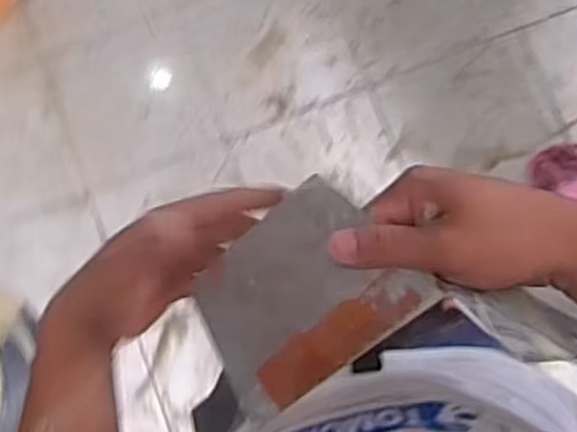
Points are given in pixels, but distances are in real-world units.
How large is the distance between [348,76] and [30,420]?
1133 mm

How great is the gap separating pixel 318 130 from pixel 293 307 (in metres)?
1.049

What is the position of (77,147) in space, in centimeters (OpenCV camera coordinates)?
(-42.7, -13.9, 145.6)

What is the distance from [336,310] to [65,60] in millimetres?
1232

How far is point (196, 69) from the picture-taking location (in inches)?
57.94

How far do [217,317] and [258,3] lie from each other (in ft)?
3.672

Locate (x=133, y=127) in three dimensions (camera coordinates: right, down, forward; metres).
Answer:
(-0.313, -0.179, 1.467)

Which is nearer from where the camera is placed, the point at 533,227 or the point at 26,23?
the point at 533,227

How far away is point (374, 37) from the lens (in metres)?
1.478

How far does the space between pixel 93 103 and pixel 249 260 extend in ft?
3.611

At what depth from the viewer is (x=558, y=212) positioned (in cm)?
39.5

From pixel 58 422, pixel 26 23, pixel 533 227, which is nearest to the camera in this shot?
pixel 533 227

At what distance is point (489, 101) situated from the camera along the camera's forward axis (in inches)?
58.45

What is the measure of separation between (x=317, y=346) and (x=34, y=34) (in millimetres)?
1241

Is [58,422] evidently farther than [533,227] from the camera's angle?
Yes

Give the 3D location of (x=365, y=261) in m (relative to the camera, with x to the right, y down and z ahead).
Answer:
(0.040, 0.025, 0.416)

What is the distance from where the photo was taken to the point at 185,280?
0.484 m

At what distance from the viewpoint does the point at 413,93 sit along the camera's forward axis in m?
1.484

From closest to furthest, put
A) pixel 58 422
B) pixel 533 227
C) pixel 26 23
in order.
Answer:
pixel 533 227, pixel 58 422, pixel 26 23

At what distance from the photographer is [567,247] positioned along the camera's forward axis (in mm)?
396

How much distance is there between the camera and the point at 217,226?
1.568ft

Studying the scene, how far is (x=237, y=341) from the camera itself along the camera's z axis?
0.465 m
